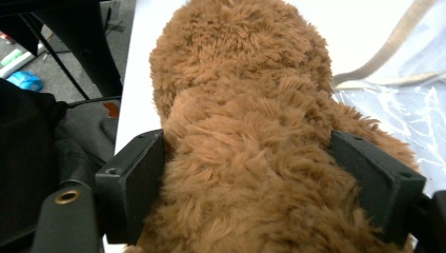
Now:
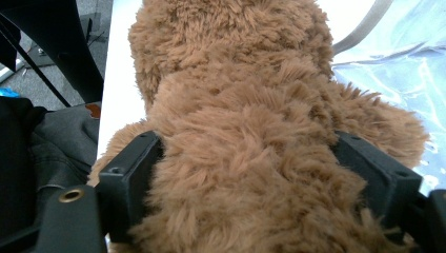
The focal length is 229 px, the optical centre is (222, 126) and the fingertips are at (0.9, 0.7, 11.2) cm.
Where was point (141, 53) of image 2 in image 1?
[160, 72]
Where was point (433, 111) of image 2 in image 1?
[435, 142]
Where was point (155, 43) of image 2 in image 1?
[172, 64]
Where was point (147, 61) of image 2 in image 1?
[165, 79]
